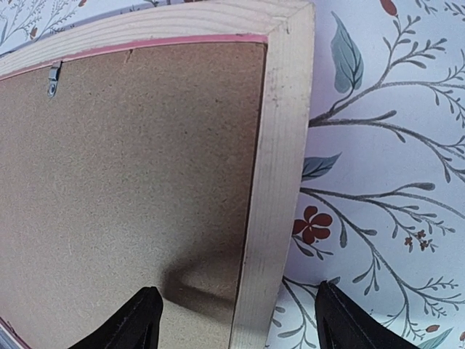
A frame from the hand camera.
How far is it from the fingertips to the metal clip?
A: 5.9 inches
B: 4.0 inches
A
